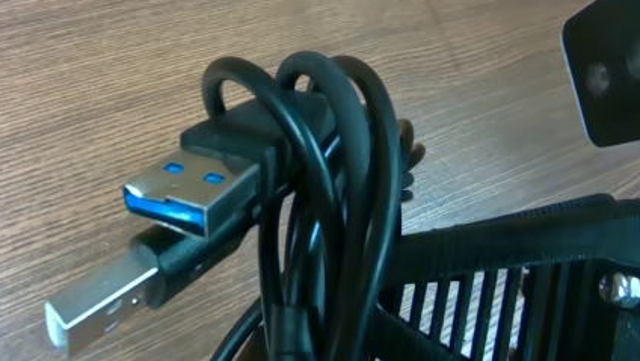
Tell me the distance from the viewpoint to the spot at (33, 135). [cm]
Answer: 23.7 centimetres
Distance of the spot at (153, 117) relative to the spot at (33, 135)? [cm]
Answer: 5.8 centimetres
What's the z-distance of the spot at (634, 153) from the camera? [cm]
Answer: 39.1 centimetres
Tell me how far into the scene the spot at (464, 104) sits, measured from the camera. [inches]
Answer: 13.4 inches
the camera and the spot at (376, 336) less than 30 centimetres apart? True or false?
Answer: true
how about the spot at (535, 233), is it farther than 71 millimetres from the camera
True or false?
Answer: true
